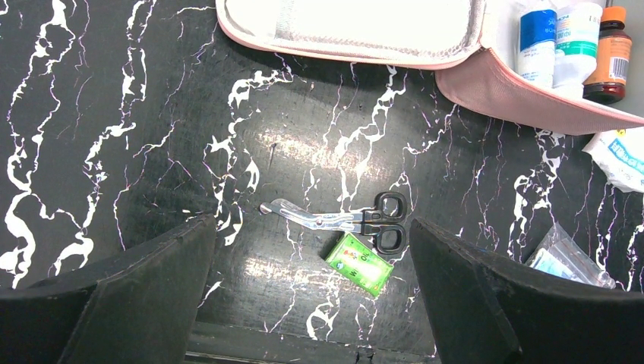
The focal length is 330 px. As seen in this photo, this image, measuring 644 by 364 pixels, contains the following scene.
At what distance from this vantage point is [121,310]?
79mm

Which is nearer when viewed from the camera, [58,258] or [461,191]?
[58,258]

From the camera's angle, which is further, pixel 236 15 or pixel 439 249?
pixel 236 15

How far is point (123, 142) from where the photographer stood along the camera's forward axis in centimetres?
27.0

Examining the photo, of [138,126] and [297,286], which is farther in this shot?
[297,286]

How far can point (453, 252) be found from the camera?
0.104 m

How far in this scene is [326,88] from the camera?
1.027ft

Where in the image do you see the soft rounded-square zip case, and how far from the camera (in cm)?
(524, 98), 29.2 cm

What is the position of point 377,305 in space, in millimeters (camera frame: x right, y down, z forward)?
(61, 119, 326)

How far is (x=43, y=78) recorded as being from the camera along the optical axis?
256mm

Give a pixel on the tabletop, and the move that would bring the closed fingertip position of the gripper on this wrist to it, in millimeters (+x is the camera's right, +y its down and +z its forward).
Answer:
(152, 114), offset (-136, -77, 126)

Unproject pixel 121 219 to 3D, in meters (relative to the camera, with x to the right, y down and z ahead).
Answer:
(-0.161, 0.028, 0.270)

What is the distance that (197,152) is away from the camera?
285 mm

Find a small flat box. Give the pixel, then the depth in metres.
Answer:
[359,263], 0.299 metres

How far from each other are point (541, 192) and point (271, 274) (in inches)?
12.56

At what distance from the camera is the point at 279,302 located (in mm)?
302

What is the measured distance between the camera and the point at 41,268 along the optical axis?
0.256m

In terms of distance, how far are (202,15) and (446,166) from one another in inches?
10.87

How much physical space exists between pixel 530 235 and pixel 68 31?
0.493 metres

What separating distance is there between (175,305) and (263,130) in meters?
0.209
